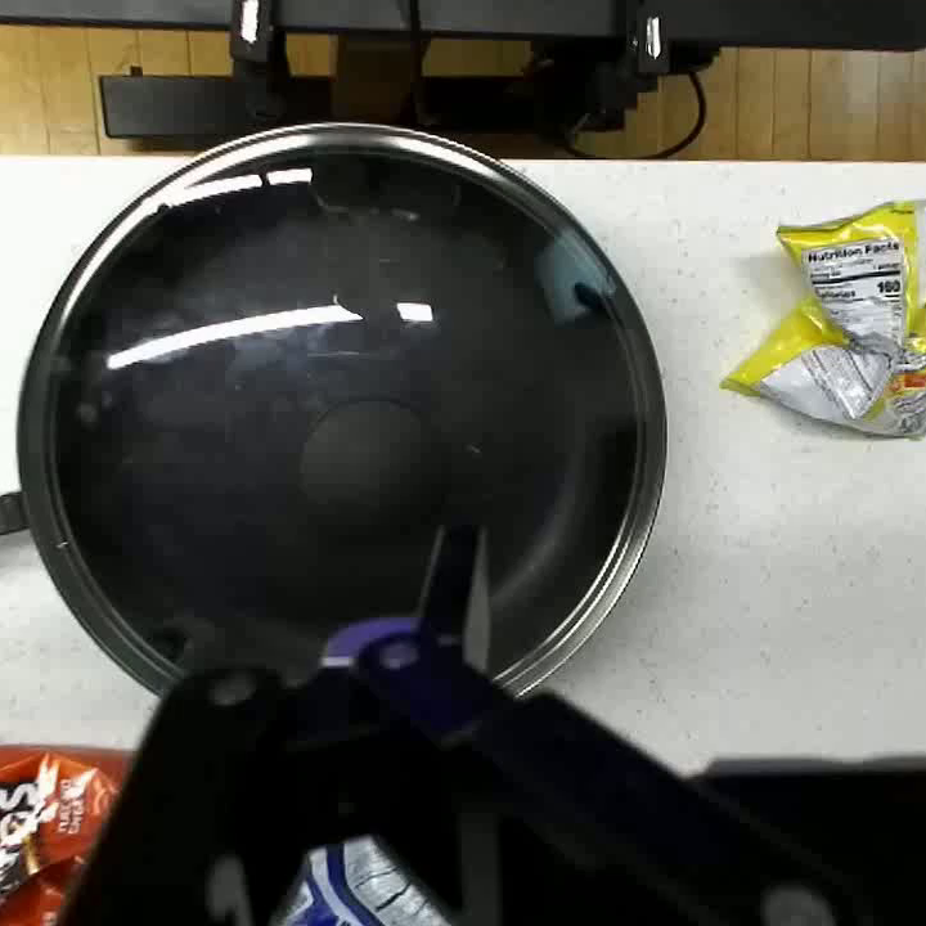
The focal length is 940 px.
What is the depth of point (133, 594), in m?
0.430
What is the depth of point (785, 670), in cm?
56.0
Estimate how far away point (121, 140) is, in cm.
120.6
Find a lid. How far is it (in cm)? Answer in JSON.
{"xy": [247, 413], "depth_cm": 45.7}
